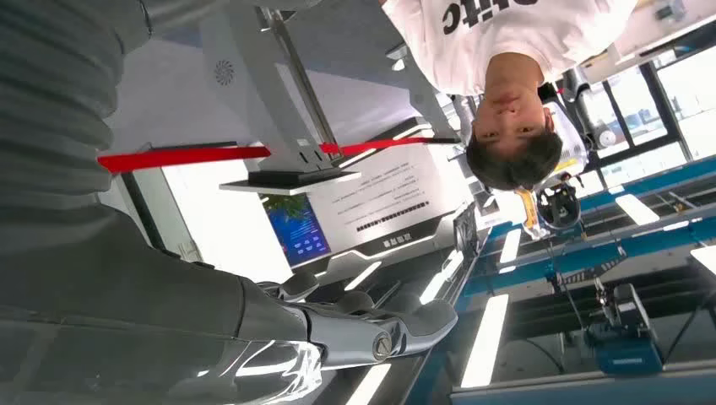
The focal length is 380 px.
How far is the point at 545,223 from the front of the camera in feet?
6.301

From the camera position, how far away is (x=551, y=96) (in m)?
1.764

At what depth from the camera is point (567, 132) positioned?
1.748 metres
